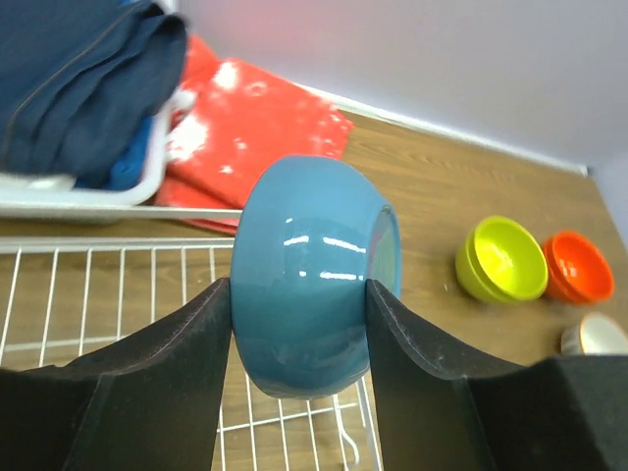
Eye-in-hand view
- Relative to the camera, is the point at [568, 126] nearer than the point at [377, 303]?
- no
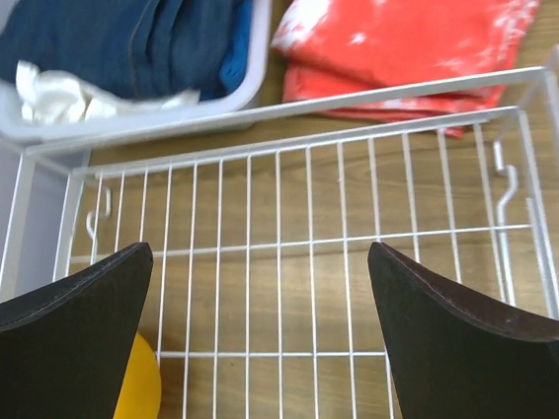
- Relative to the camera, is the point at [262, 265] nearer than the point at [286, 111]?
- no
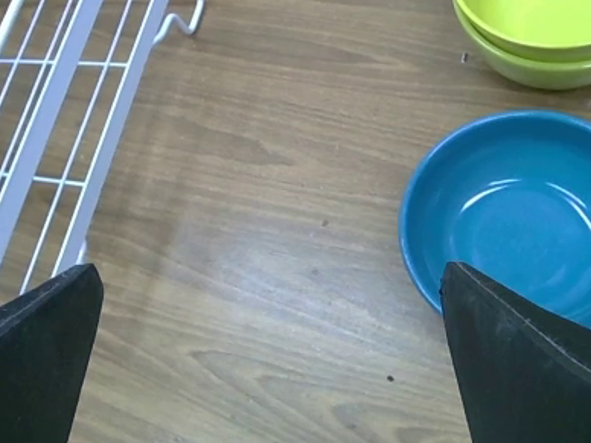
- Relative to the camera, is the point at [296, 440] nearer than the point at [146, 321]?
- yes
